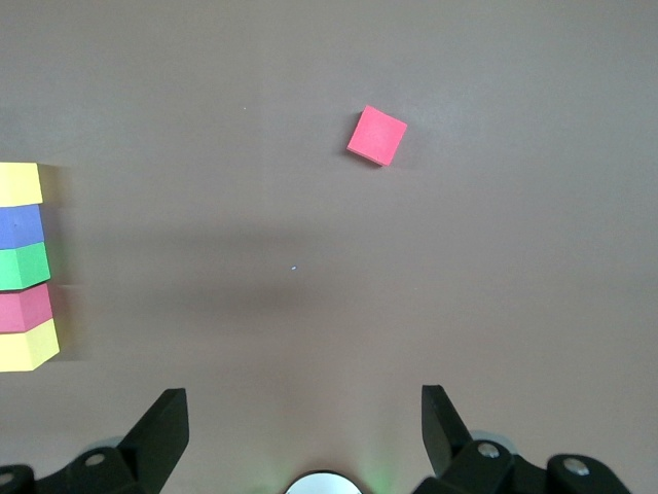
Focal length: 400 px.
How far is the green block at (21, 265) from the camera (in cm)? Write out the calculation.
True size ≈ 5.9 cm
Endpoints: (18, 248), (26, 287)
Size in the image = √((26 − 18)² + (287 − 248)²) = 40 px
Depth = focal length × true size / size in the image = 400 × 5.9 / 40 = 59.0 cm
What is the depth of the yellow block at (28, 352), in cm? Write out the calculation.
True size ≈ 6.0 cm
Endpoints: (23, 332), (33, 369)
Size in the image = √((33 − 23)² + (369 − 332)²) = 38 px
Depth = focal length × true size / size in the image = 400 × 6.0 / 38 = 63.2 cm
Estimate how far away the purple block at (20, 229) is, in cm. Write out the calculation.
True size ≈ 5.8 cm
Endpoints: (19, 205), (22, 246)
Size in the image = √((22 − 19)² + (246 − 205)²) = 41 px
Depth = focal length × true size / size in the image = 400 × 5.8 / 41 = 56.6 cm
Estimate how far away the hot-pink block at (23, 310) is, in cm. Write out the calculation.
True size ≈ 6.1 cm
Endpoints: (20, 291), (28, 331)
Size in the image = √((28 − 20)² + (331 − 291)²) = 41 px
Depth = focal length × true size / size in the image = 400 × 6.1 / 41 = 59.5 cm
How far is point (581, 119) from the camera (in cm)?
57.6
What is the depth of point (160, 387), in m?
0.668
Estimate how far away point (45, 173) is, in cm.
59.6
